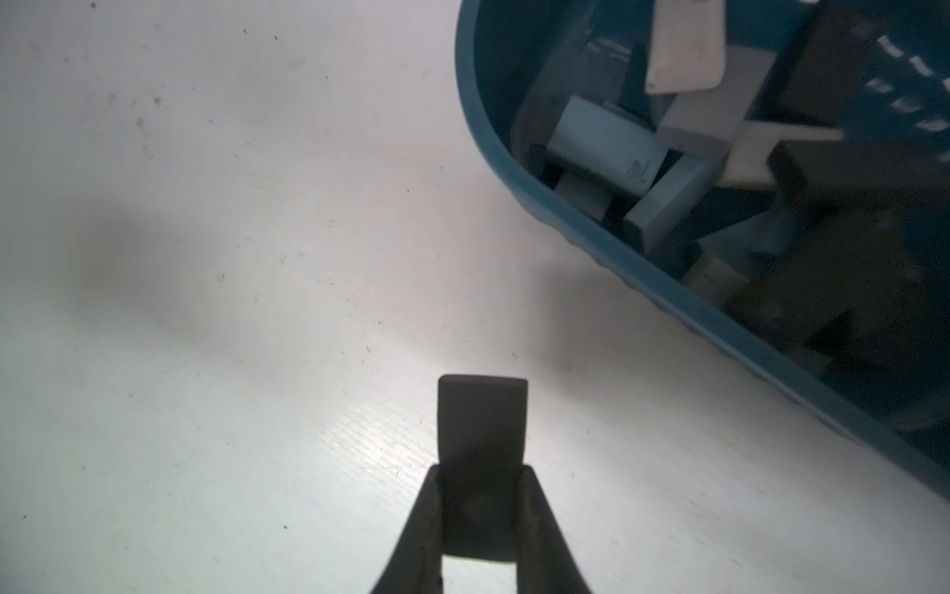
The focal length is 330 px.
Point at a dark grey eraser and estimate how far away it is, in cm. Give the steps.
Pixel: (697, 128)
Endpoints: (685, 152), (740, 46)
Size in the image = sqrt((740 - 685)**2 + (152 - 46)**2) = 119 px
Physical size ~ 4.5 cm
Depth = focal length * physical size / size in the image = 330 * 4.5 / 119 = 12.5 cm
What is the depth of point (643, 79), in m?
0.155
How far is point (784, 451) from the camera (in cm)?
14.7
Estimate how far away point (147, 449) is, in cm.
17.6
